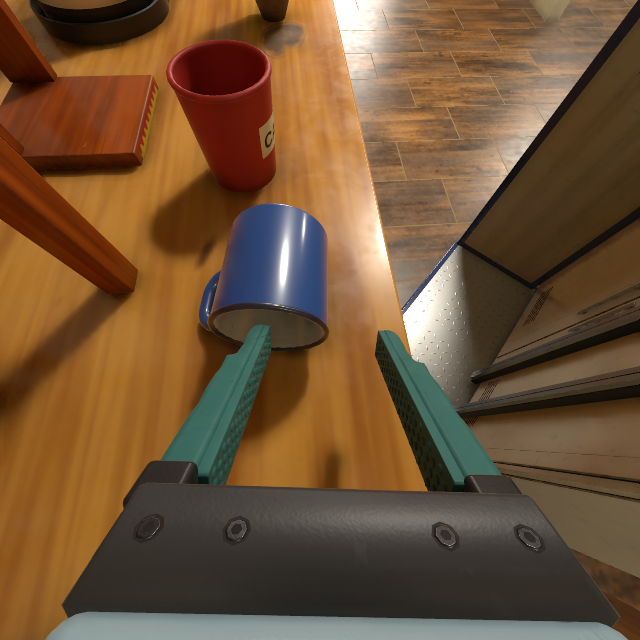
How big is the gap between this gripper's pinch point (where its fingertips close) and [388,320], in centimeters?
9.4

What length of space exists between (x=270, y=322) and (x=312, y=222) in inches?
3.46

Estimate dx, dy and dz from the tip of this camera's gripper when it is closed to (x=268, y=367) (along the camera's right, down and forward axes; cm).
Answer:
(-4.3, 2.6, 5.6)

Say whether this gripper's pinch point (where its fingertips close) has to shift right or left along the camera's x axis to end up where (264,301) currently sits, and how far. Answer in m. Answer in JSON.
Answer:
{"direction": "left", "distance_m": 0.034}

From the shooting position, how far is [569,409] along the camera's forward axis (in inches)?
18.41

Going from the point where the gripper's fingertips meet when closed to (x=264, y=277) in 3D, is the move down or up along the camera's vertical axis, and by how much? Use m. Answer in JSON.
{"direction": "up", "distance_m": 0.037}

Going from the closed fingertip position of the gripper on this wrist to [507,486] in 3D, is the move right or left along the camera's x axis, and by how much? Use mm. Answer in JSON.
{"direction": "right", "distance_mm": 44}

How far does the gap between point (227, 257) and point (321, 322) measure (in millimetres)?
77

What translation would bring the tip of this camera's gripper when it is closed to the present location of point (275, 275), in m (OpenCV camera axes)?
(-0.029, -0.039, -0.002)

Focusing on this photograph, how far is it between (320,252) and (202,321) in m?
0.11

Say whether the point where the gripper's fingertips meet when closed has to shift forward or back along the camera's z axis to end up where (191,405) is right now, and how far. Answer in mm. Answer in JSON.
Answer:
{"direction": "forward", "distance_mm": 43}

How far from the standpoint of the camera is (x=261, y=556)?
1.79 inches

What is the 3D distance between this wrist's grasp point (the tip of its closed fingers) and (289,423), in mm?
80

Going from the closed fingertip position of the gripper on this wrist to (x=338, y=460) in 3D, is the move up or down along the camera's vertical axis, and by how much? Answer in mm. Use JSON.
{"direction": "down", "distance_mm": 88}

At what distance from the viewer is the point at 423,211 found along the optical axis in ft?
4.60

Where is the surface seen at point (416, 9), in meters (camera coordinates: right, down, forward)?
(0.759, -2.441, 2.204)

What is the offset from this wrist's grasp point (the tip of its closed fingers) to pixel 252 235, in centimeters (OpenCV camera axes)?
(-4.6, -6.7, 1.3)

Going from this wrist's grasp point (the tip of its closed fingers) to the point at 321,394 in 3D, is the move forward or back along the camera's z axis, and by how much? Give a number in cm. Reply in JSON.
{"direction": "forward", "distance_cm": 4.9}

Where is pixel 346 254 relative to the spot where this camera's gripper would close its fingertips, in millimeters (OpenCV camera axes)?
(23, -75, 99)

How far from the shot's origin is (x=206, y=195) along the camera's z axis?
11.47 inches
